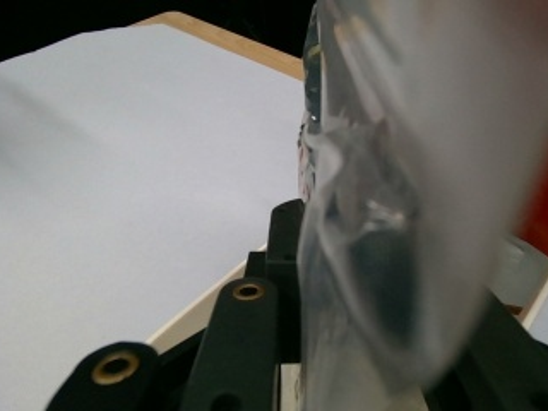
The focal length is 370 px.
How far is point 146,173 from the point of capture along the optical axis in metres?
0.38

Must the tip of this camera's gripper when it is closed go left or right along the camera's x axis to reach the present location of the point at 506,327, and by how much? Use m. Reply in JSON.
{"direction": "right", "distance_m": 0.024}

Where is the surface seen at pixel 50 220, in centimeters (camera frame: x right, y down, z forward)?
(-19.9, 1.3, 34.5)

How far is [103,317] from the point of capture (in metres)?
0.28

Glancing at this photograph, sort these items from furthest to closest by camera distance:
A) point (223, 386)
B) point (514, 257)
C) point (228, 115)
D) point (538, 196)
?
1. point (228, 115)
2. point (514, 257)
3. point (538, 196)
4. point (223, 386)

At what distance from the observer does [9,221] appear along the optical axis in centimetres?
34.7

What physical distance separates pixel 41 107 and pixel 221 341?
1.689 feet

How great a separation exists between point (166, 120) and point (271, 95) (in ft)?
0.42

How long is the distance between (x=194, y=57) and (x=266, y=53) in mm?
107

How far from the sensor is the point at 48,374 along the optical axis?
0.829ft

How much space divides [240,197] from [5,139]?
0.937ft

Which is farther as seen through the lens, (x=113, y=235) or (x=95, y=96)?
(x=95, y=96)

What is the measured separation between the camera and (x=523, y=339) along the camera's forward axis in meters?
0.06

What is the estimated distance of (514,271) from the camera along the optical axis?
0.457 ft

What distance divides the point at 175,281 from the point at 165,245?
0.04 metres

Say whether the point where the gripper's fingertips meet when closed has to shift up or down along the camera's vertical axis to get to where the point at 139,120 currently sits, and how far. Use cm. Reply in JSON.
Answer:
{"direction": "up", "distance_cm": 10.5}

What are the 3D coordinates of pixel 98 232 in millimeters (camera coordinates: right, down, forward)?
(-151, 23, 332)

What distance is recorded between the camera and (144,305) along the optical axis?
28.1cm

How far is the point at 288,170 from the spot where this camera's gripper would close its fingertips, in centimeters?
26.2

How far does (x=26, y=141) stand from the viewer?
0.43 metres

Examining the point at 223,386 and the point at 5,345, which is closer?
the point at 223,386

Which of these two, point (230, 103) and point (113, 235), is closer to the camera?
point (113, 235)

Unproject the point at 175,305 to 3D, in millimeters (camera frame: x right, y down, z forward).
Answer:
(-72, 74, 280)

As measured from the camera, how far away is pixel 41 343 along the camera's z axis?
10.53 inches

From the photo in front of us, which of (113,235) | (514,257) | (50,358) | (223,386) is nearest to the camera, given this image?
(223,386)

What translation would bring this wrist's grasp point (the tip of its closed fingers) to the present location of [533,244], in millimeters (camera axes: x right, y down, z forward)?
(74, 7, 12)

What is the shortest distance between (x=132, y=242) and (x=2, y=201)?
0.15 meters
